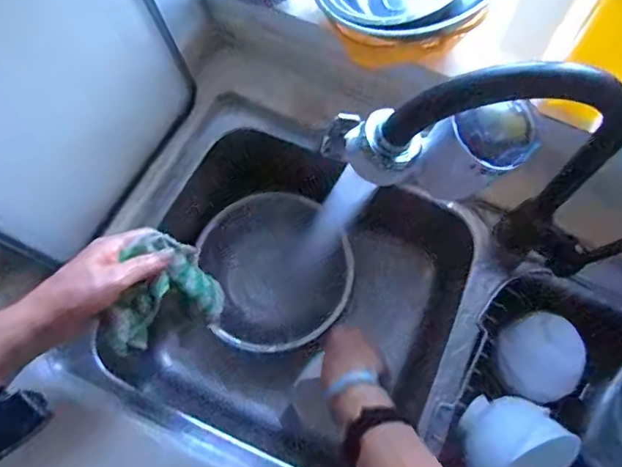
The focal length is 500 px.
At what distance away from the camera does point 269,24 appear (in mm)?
613

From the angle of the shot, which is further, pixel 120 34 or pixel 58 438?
pixel 58 438

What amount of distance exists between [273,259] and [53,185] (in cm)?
31.4

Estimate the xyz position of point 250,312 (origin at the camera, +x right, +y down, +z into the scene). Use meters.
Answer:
(-0.082, 0.107, 0.723)

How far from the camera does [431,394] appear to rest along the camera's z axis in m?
0.569

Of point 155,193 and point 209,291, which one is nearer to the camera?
point 209,291

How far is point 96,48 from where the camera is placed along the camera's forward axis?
18.47 inches

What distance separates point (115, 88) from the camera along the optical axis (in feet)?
1.657

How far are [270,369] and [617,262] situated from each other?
1.584ft

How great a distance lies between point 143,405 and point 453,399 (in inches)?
13.20

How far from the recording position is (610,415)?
0.557 m

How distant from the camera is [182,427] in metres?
0.577

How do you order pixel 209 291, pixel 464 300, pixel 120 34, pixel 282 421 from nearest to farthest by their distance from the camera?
pixel 120 34, pixel 209 291, pixel 464 300, pixel 282 421

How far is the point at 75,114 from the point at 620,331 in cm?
64.6

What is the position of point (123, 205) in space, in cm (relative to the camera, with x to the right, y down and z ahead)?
(-22.1, -3.6, 62.3)

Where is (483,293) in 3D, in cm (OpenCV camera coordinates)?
(21.1, 7.3, 60.2)

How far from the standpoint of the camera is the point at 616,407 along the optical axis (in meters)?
0.557

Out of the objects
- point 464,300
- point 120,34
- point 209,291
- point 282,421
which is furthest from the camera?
point 282,421

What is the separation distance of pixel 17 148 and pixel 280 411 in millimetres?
456

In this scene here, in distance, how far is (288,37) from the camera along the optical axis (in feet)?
2.043

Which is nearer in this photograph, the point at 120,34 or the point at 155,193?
the point at 120,34

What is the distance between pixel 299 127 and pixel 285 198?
0.114 m

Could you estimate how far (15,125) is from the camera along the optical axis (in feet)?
1.537
